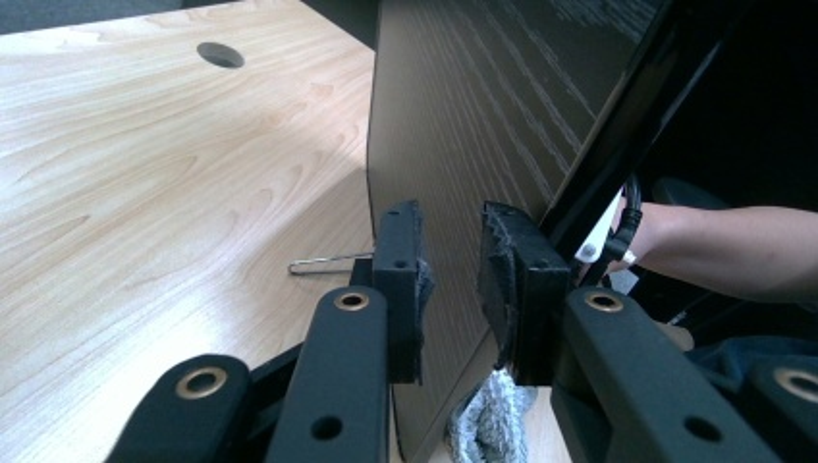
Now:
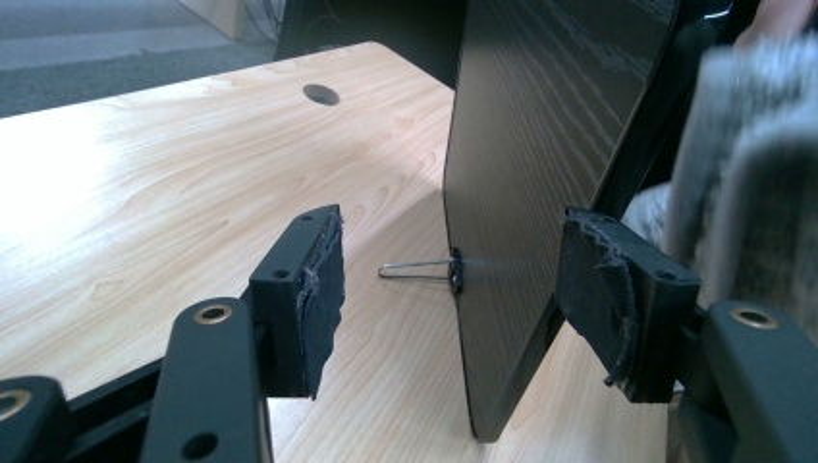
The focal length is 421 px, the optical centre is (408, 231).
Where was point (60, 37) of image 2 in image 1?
out of view
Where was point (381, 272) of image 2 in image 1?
[292, 270]
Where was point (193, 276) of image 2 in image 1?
[34, 293]
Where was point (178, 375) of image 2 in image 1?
on the gripper
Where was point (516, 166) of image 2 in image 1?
[438, 151]
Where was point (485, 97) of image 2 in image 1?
[405, 63]
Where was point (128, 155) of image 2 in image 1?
out of view
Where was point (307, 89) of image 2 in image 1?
[203, 48]
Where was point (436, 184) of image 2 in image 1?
[359, 160]
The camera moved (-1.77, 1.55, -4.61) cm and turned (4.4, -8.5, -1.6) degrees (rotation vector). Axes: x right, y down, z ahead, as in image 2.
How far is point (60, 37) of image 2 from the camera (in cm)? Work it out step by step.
Match in image 1: out of view, so can't triangulate
Depth ≈ 145.8 cm
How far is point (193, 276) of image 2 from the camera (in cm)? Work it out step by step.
Match in image 1: (34, 293)
Lens distortion: small
Corrected for the turn = (34, 293) rotated by (-4.4, 8.5, 1.6) degrees = (128, 309)
Parallax in x = 128 − 193 = -65 px
Pixels from centre = 128 − 408 = -280 px
Depth = (focal length × move right − pixels from centre × move ahead) ÷ parallax = (421 × (-1.77) − (-280) × (-4.61)) ÷ (-65) = (-745.17 − 1290.8) ÷ (-65) = -2035.97 ÷ (-65) = 31.3 cm
